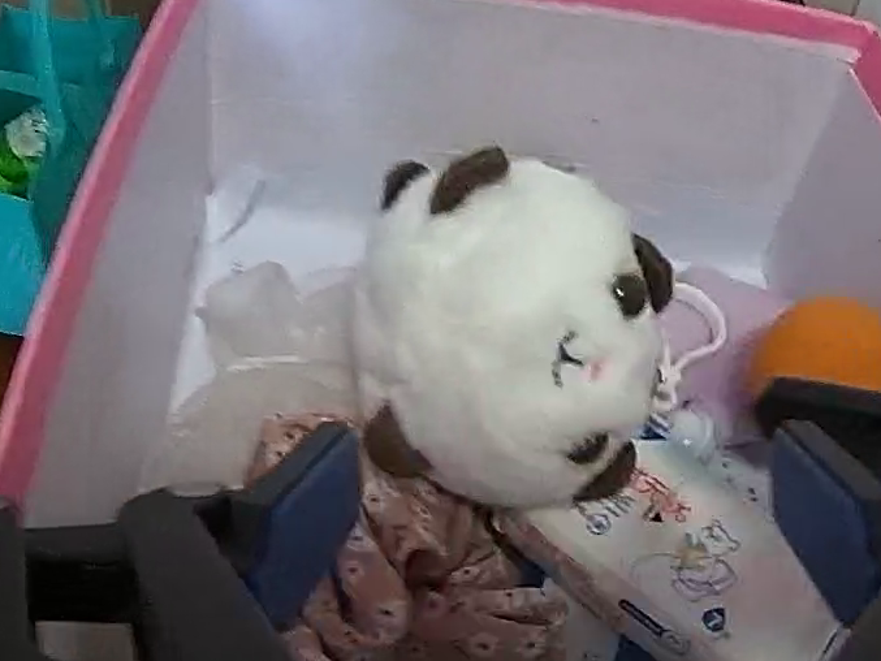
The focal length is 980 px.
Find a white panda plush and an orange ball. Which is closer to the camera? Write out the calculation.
White panda plush: at (505, 312), depth: about 18.9 cm
Orange ball: at (830, 336), depth: about 24.4 cm
Compare the depths: 18.9 < 24.4
Closer: white panda plush
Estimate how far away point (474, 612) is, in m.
0.19
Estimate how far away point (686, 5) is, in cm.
27.9
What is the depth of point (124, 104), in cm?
19.3
